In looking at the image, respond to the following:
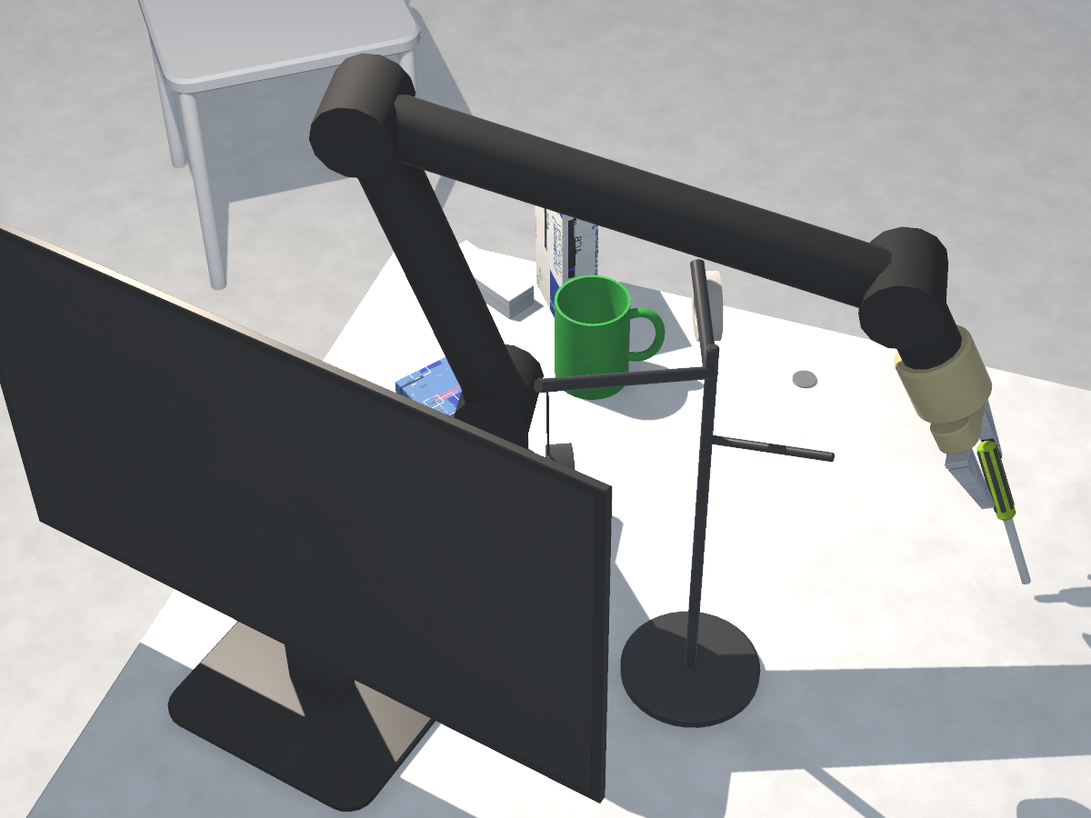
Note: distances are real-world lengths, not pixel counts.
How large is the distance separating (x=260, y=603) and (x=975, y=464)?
645 mm

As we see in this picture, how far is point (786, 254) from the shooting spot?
1640mm

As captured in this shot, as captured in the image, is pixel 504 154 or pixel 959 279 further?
pixel 959 279

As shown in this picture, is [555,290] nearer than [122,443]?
No

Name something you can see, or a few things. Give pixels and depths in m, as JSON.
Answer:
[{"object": "mug", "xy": [597, 331], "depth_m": 1.973}, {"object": "screwdriver", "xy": [1002, 500], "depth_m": 1.807}]

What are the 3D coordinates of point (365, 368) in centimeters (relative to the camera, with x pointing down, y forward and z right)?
(-4.3, 207.8, -19.3)

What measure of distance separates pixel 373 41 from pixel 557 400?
4.657ft

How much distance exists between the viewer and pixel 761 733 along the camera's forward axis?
173.7 centimetres

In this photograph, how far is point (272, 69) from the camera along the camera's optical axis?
3244 mm

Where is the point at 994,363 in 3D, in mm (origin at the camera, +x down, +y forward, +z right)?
(-80, 3381, 779)

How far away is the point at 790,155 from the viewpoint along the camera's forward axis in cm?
380.3

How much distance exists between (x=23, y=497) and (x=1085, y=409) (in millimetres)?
1827

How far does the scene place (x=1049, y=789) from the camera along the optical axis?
66.66 inches

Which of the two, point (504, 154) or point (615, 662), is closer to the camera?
point (504, 154)

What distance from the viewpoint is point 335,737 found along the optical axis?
5.663ft

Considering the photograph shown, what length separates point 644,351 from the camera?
6.720 ft

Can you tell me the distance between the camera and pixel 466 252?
217.1 cm

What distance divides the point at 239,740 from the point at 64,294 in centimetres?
43.8
